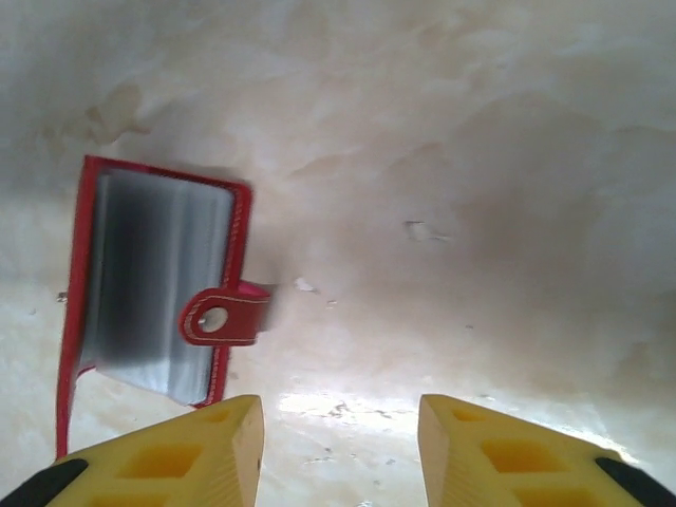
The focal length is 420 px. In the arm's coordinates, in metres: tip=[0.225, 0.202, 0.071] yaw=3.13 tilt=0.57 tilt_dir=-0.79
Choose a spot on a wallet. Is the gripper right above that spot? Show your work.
Wallet: pixel (161, 305)
Where the gripper would land: (412, 345)
Offset right in the image ~ -0.112 m
Offset up in the image ~ 0.009 m
Image right, in the arm's axes = (cos(yaw), sin(yaw)) = (cos(3.13), sin(3.13)) = (-1.000, 0.012)
Image up, in the arm's axes = (-sin(yaw), cos(yaw)) = (-0.012, -1.000)
Move = offset right * image right + offset up * image up = -0.112 * (-1.000, 0.012) + 0.009 * (-0.012, -1.000) = (0.112, -0.010) m
New position = tip + move = (0.225, 0.202) + (0.112, -0.010) = (0.337, 0.192) m
Distance to move = sqrt(0.112**2 + (-0.010)**2) = 0.112 m
Lined up (within 0.02 m)? 0.112 >= 0.02, so no
